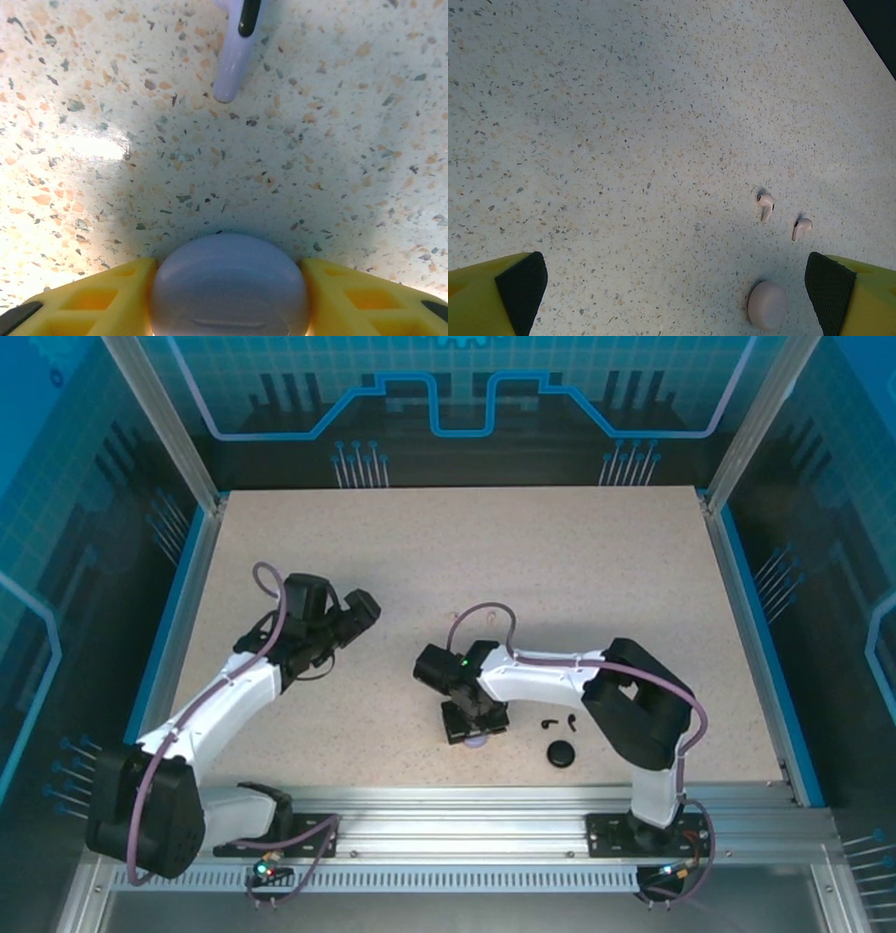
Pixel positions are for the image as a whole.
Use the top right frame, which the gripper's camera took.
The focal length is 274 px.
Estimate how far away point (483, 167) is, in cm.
16.7
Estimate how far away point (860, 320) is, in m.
0.069
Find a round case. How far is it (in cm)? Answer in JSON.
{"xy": [767, 306], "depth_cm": 27.2}
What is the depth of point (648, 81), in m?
0.233
